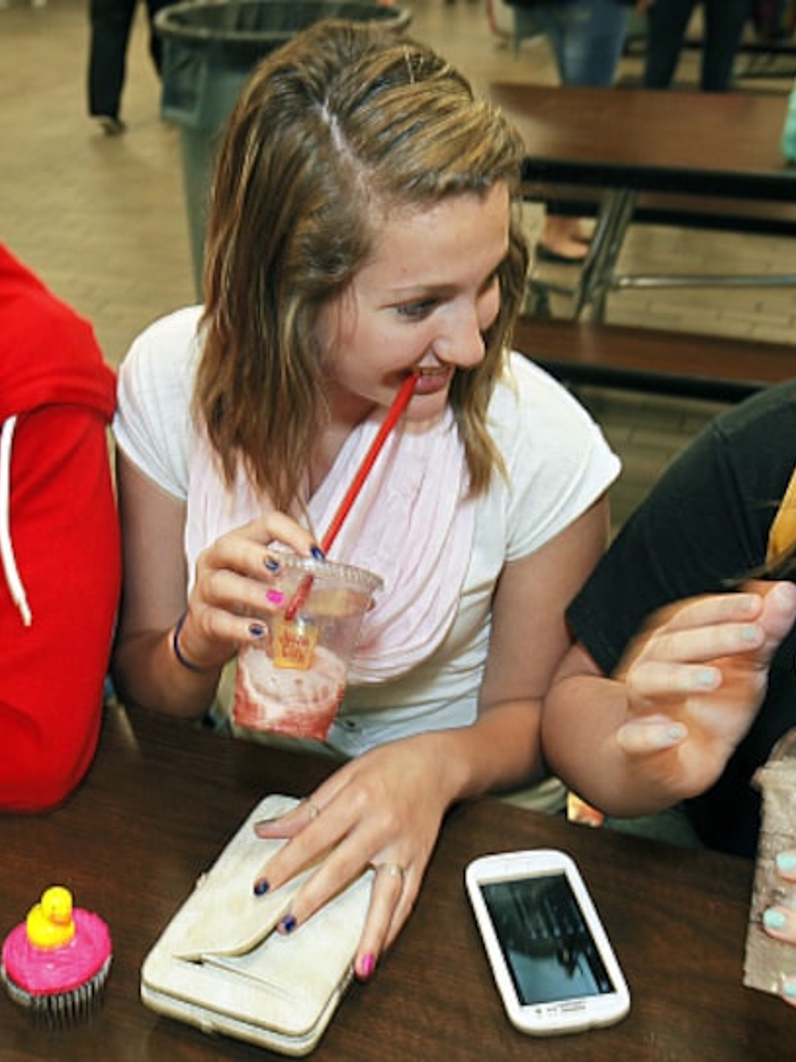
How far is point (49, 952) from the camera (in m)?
0.862
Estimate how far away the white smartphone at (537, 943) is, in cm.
91.8
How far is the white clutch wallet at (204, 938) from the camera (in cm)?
87.1
